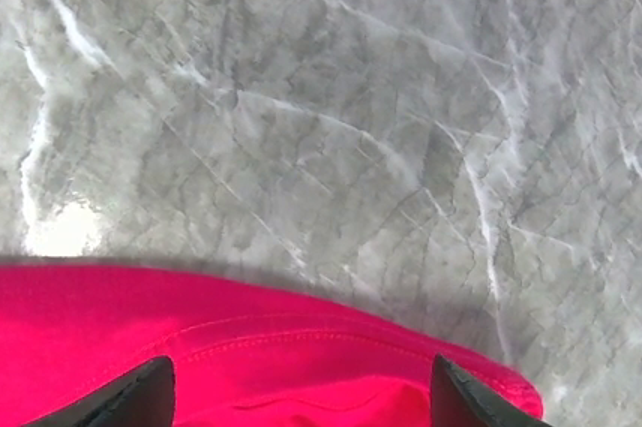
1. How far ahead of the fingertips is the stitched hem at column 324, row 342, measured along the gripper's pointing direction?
35 mm
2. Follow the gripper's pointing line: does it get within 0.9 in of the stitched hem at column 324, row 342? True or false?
false
